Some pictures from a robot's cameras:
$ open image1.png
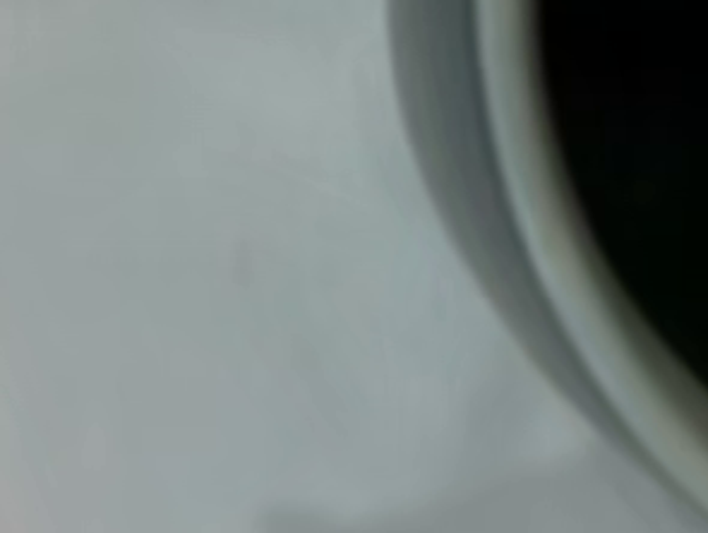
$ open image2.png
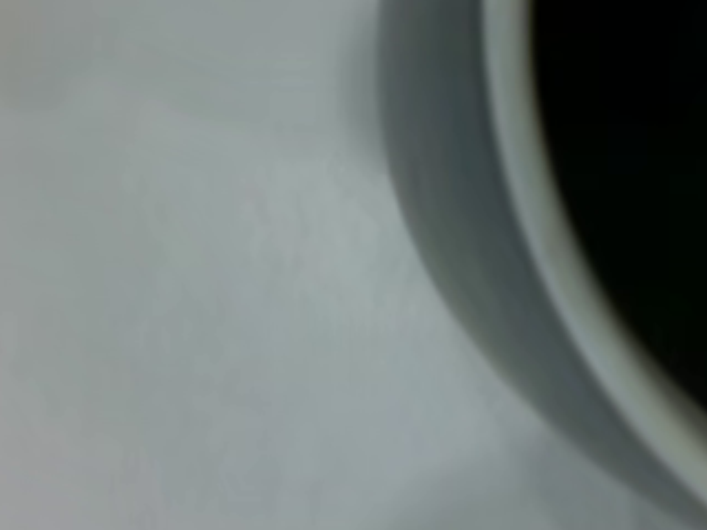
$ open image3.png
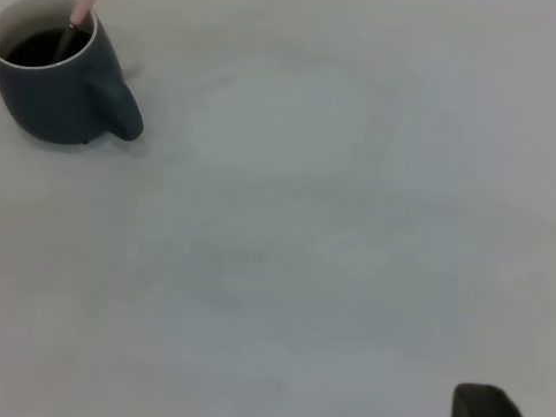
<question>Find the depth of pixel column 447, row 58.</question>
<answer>25.7 inches.</answer>
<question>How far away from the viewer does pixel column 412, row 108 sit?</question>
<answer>24.3 inches.</answer>
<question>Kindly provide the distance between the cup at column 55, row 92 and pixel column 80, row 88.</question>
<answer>0.7 inches.</answer>
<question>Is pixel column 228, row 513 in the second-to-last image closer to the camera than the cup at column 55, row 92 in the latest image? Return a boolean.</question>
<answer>True</answer>
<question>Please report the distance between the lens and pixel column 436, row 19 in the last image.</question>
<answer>26.7 inches.</answer>
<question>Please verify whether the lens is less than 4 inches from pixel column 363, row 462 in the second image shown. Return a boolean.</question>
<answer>False</answer>
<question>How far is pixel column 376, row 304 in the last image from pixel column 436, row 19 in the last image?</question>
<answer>12.2 inches.</answer>
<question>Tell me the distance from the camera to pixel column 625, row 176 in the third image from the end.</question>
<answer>7.1 inches.</answer>
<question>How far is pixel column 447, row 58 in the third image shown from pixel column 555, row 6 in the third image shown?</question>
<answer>5.2 inches.</answer>
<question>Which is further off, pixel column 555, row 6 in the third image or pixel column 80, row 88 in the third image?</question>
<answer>Pixel column 555, row 6 in the third image.</answer>
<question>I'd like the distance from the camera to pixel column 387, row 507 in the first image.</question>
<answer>7.4 inches.</answer>
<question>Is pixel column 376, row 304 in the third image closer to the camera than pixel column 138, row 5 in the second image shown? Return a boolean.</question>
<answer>False</answer>
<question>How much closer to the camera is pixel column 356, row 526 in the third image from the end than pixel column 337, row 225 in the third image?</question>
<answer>14.2 inches.</answer>
